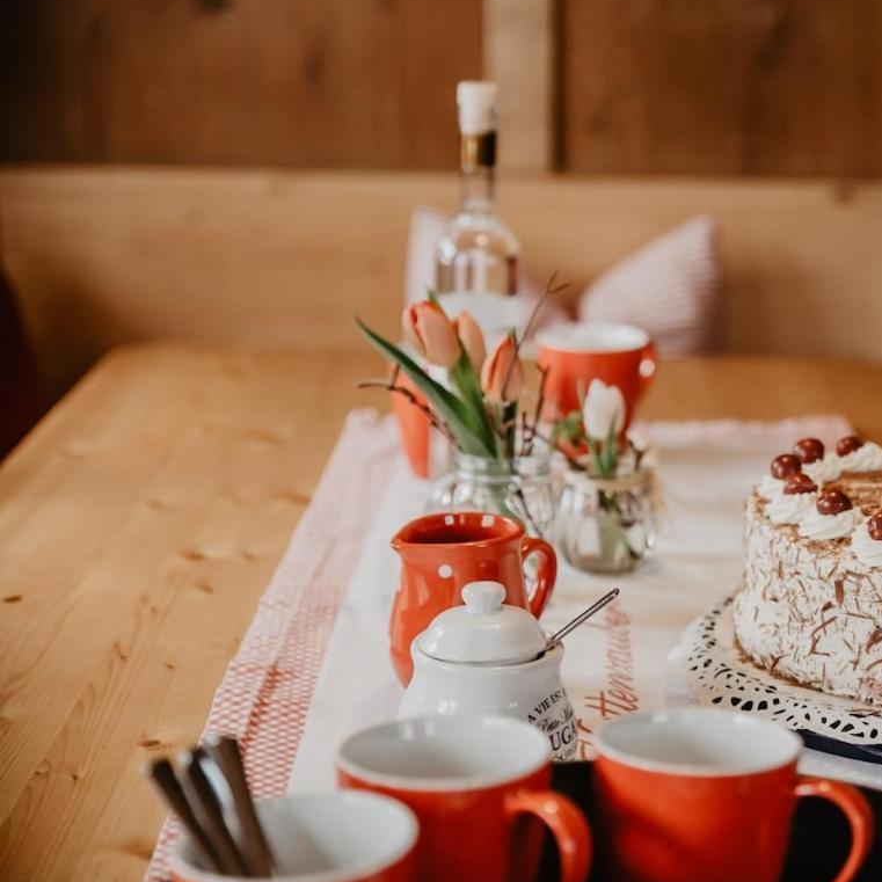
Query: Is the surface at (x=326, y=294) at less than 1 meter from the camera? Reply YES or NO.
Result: NO
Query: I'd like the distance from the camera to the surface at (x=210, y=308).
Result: about 2.88 meters
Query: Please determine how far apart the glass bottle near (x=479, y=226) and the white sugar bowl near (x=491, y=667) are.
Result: about 0.93 meters
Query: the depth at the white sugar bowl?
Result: about 1.22 meters
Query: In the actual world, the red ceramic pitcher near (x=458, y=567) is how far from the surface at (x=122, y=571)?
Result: about 0.39 meters
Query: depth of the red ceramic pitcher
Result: about 1.35 meters
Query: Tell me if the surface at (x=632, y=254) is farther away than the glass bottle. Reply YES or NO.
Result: YES
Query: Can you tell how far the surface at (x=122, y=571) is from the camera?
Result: about 1.64 meters
